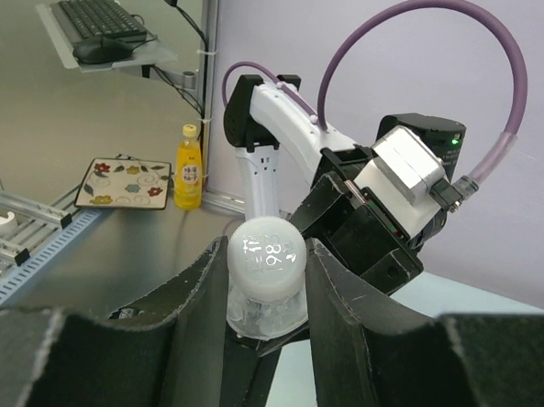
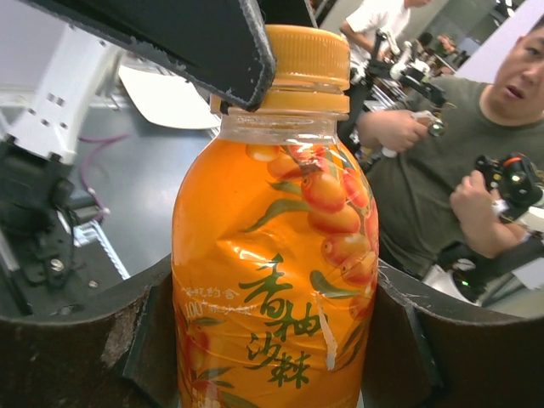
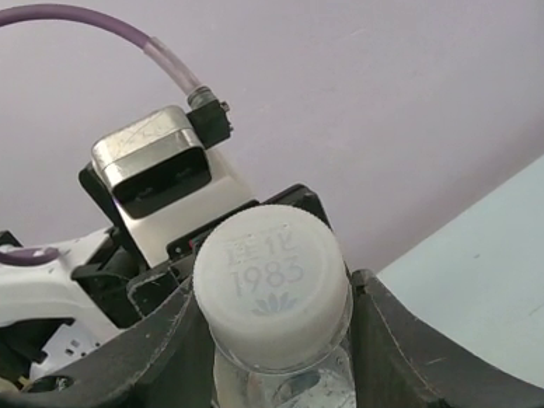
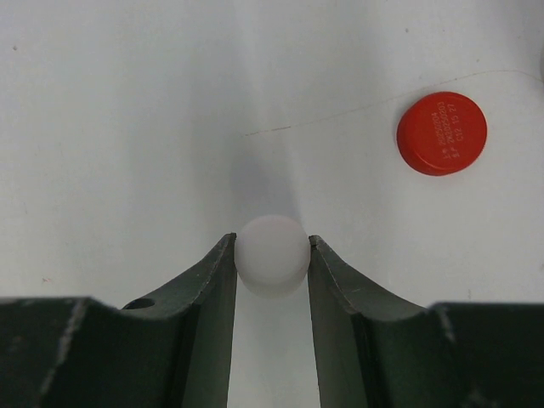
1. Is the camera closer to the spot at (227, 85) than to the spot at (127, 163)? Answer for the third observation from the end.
yep
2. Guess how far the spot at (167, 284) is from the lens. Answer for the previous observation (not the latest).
The spot at (167, 284) lies at roughly 23.7cm from the camera.
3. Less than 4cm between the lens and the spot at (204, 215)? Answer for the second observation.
nope
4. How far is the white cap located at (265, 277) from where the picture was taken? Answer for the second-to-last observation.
The camera sees the white cap located at (265, 277) at a depth of 11.9cm.
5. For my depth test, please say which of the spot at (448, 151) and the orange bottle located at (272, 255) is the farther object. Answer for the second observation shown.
When the spot at (448, 151) and the orange bottle located at (272, 255) are compared by camera distance, the farther is the spot at (448, 151).
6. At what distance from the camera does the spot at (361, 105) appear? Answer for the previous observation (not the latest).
The spot at (361, 105) lies at roughly 84.2cm from the camera.
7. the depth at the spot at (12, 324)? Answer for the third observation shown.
Relative to the camera, the spot at (12, 324) sits at a depth of 51.9cm.
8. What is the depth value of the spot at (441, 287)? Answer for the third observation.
Relative to the camera, the spot at (441, 287) sits at a depth of 78.3cm.
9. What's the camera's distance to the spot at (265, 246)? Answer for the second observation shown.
The image puts the spot at (265, 246) at a depth of 8.6cm.
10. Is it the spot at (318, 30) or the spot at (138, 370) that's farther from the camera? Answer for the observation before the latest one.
In terms of distance to the camera, between the spot at (318, 30) and the spot at (138, 370) the larger belongs to the spot at (318, 30).
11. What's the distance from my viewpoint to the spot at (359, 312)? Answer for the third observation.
The camera depth at the spot at (359, 312) is 11.7cm.
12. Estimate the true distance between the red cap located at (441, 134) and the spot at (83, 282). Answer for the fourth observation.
Straight-line distance, the red cap located at (441, 134) to the spot at (83, 282): 20.0cm.
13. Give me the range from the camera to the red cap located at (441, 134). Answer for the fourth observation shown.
The distance from the camera to the red cap located at (441, 134) is 15.8cm.
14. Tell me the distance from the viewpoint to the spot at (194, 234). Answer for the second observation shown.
Judging by eye, the spot at (194, 234) is 9.1cm from the camera.
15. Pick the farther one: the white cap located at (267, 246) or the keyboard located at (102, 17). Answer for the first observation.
Comparing the white cap located at (267, 246) with the keyboard located at (102, 17), the object at greater depth is the keyboard.
